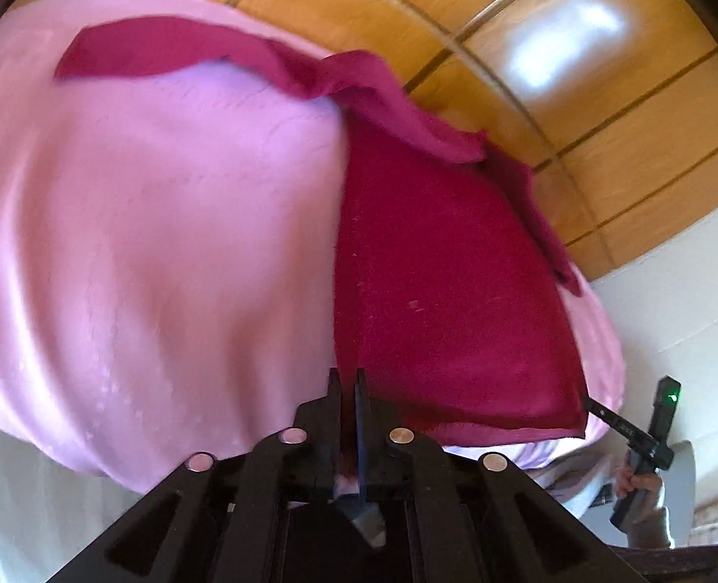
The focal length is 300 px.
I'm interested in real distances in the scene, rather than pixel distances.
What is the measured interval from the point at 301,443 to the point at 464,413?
0.12 metres

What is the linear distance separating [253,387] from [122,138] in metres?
0.15

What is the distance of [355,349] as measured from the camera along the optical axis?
141 millimetres

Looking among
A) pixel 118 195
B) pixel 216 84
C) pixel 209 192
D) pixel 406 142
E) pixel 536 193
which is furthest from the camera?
pixel 536 193

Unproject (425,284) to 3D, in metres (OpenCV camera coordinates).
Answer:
(0.043, -0.005, 0.192)

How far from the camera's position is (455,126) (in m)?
0.55

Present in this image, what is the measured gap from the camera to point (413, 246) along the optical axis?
20.6 centimetres

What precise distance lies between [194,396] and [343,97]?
0.28 m

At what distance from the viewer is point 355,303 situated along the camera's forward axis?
0.514 ft

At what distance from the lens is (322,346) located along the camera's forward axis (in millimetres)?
141

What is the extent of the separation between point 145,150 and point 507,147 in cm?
69.5

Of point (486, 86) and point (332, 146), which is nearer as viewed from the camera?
point (332, 146)

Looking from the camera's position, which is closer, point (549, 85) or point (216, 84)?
point (216, 84)

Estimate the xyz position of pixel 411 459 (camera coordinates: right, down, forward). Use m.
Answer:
(0.014, 0.043, 0.067)

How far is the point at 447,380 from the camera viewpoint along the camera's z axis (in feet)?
0.53

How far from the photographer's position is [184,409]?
0.302 feet

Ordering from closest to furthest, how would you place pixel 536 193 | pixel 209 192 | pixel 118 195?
pixel 118 195, pixel 209 192, pixel 536 193

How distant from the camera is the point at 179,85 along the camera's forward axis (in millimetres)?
141

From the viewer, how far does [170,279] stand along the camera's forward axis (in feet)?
0.35

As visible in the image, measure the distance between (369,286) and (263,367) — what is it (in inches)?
2.92

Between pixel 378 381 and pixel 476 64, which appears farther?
pixel 476 64

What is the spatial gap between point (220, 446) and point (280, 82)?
0.870 feet

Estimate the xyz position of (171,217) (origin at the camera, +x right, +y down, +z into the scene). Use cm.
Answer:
(-8.6, -3.5, 11.7)
